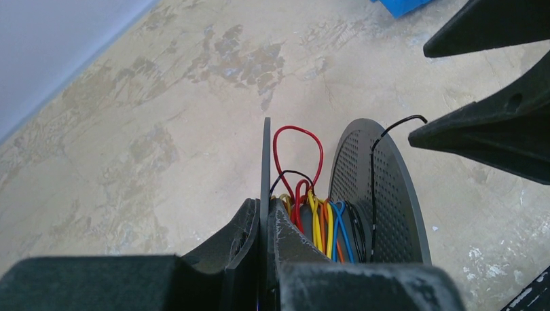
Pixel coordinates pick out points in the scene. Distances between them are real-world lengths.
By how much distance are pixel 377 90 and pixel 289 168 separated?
16.1 centimetres

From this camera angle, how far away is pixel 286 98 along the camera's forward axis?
0.43 m

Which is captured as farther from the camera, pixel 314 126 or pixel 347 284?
pixel 314 126

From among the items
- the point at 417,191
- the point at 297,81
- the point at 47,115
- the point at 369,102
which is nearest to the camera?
the point at 417,191

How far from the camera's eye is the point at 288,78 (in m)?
0.44

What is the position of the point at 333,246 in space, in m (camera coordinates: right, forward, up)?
(0.033, 0.166, -0.052)

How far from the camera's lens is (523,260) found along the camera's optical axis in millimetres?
301

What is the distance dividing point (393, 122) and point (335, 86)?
0.314 ft

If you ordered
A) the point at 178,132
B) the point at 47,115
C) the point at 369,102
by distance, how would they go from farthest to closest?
the point at 47,115, the point at 178,132, the point at 369,102

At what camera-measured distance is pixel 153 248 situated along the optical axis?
42.0cm

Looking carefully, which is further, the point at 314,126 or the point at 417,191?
the point at 314,126

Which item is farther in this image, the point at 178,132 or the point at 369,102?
the point at 178,132

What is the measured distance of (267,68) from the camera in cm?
45.4

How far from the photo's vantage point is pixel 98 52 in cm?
57.6

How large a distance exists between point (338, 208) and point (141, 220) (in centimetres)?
35.3

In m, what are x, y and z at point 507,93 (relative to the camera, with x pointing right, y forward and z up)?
(0.105, 0.128, 0.028)

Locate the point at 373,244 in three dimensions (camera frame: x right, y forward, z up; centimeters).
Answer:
(5.4, 15.7, -4.9)

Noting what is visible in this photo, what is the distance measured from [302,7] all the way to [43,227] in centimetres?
55.7

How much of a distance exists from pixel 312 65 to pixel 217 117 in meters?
0.16

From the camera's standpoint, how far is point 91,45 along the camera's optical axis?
22.83 inches

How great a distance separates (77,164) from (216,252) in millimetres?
533

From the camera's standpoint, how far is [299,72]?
436 millimetres

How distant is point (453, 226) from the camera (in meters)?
0.33
